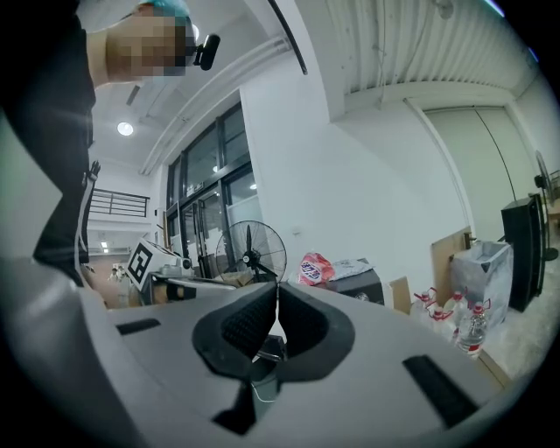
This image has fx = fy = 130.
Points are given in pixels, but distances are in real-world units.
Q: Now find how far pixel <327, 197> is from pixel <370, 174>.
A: Straight line: 53cm.
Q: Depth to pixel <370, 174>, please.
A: About 119cm from the camera.
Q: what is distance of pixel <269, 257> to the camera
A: It's about 132cm away.
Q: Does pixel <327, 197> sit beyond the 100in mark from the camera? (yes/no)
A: no
